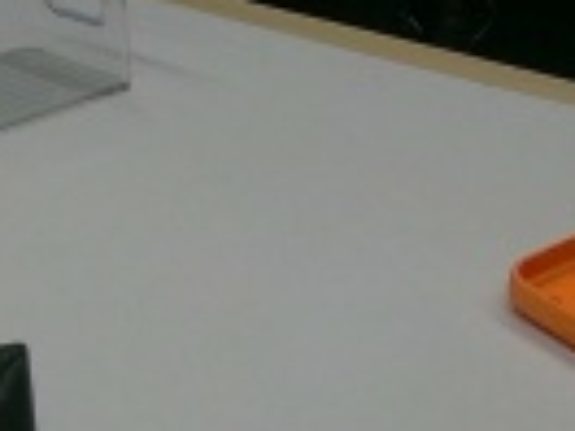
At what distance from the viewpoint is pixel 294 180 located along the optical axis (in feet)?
1.401

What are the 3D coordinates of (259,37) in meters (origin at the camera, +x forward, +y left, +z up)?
(0.614, 0.017, 0.110)

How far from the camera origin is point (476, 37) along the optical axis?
2.207 metres

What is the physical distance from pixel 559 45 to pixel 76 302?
1.939m

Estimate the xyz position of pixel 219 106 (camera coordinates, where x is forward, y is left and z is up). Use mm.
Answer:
(508, 34, 56)

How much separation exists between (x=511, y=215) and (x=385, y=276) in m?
0.076

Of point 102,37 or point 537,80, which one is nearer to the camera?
point 102,37

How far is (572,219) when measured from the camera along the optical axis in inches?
15.59

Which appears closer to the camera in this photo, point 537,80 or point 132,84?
point 132,84

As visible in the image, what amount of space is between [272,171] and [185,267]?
9.2cm

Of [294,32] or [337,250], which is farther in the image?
[294,32]

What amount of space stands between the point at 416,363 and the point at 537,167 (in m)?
0.170

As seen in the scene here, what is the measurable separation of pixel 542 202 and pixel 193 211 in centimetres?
15.0

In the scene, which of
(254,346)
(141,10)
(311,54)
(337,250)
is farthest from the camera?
(141,10)

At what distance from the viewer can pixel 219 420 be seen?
0.918 ft

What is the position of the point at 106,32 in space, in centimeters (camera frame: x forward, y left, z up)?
(51.3, 9.3, 9.4)

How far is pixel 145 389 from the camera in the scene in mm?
293

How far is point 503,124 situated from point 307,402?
25.2 cm

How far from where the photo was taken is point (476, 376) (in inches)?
11.74

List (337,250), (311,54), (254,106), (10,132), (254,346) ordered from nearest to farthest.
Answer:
(254,346), (337,250), (10,132), (254,106), (311,54)

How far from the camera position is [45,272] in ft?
1.172

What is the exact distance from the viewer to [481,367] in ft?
0.994

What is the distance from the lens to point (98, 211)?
40.0 cm
